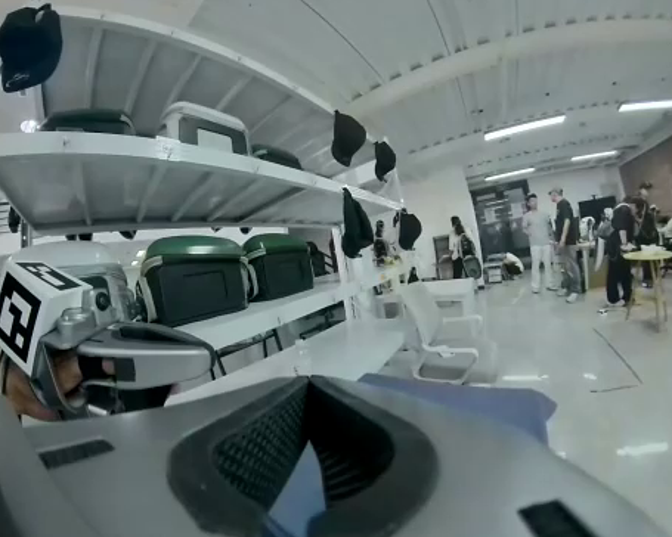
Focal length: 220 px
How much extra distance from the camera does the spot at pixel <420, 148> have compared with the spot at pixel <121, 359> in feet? 12.1 feet.
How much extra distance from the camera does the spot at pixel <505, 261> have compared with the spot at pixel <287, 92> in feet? 13.0 feet.
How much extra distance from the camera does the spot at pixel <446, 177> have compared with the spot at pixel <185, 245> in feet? 13.7 feet.
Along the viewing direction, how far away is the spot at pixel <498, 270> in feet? 15.8 feet.
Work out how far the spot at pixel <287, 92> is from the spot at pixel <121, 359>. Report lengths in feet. 3.2 feet.
